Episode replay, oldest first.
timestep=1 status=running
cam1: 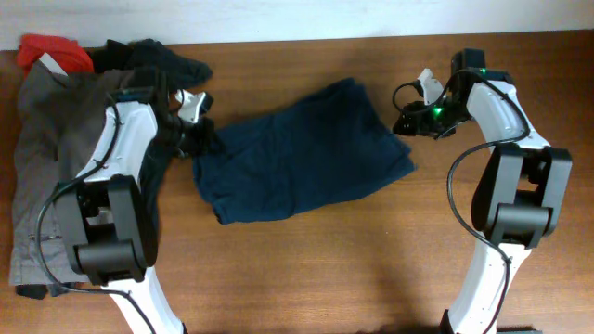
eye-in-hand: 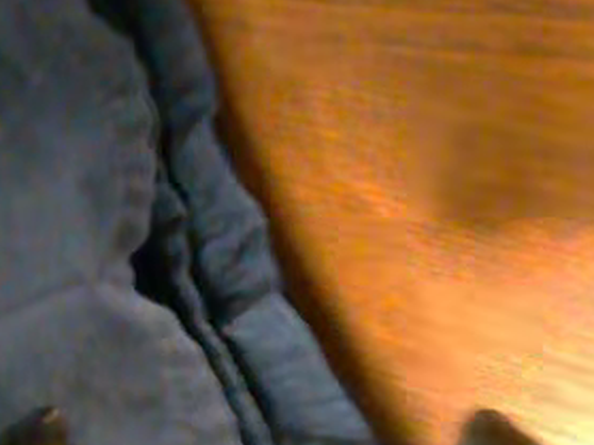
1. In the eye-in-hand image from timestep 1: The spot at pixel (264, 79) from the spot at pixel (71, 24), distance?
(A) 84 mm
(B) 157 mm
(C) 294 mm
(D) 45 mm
(D)
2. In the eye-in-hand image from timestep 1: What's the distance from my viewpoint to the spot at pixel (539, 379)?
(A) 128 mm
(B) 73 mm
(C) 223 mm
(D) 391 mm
(A)
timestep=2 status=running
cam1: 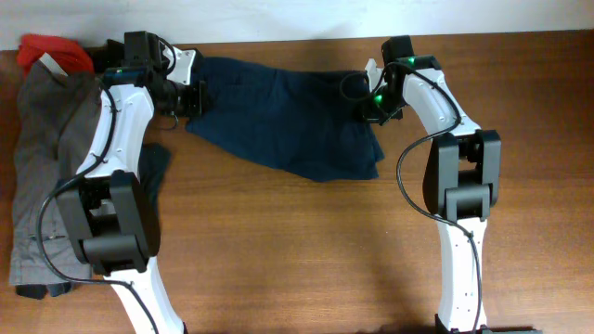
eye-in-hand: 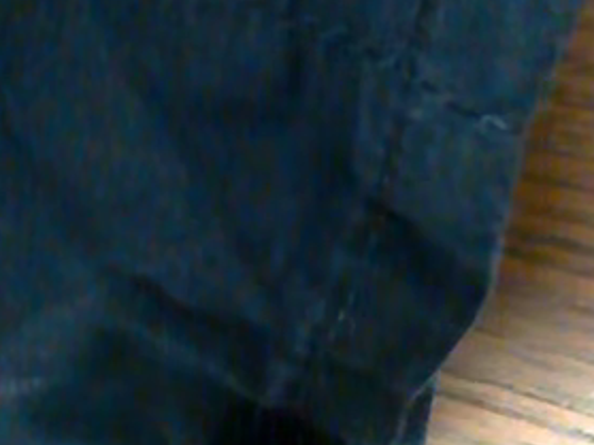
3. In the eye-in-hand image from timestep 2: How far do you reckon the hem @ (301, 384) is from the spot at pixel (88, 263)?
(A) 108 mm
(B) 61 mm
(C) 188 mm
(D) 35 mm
(D)
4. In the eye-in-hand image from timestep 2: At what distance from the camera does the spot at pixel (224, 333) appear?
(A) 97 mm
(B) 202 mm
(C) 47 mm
(A)
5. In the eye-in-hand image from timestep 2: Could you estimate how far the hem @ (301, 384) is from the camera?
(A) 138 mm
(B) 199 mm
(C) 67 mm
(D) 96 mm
(D)
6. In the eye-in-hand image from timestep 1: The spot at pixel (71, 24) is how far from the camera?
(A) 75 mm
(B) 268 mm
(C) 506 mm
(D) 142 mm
(D)
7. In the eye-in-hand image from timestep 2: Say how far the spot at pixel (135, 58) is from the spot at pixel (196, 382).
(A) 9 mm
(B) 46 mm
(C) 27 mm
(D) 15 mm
(B)
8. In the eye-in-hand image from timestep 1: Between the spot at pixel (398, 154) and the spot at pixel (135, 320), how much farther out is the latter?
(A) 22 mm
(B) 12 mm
(A)
